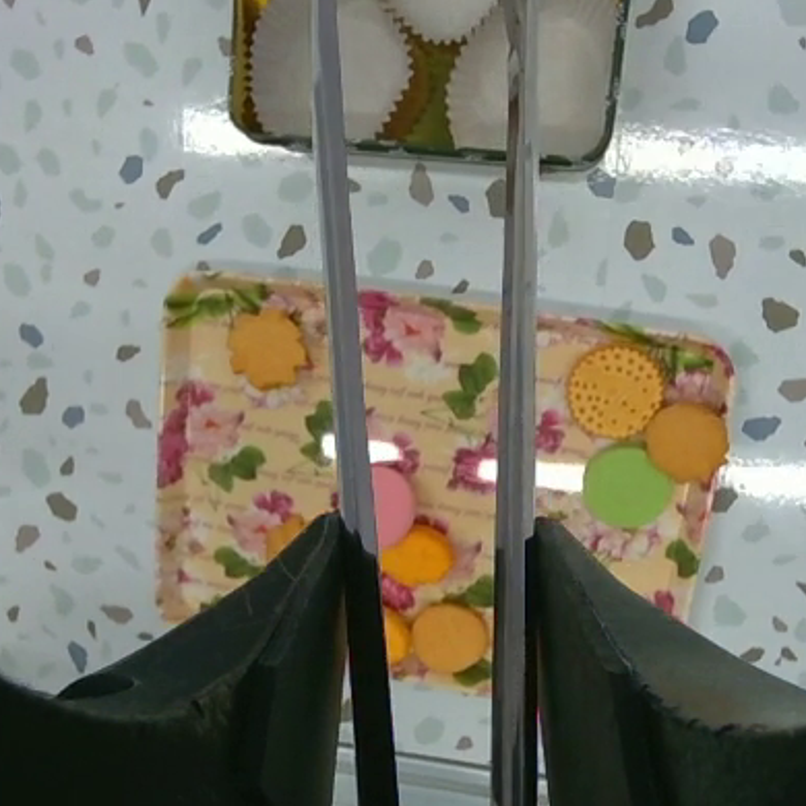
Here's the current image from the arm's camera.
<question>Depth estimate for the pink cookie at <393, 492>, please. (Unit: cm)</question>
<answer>42.6 centimetres.</answer>
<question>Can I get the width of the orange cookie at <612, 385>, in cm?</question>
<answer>4.6 centimetres.</answer>
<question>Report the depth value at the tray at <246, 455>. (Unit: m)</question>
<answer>0.453 metres.</answer>
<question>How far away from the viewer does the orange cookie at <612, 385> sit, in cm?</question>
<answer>40.2 centimetres.</answer>
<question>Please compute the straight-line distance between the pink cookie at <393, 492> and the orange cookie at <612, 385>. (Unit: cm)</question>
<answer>12.5 centimetres.</answer>
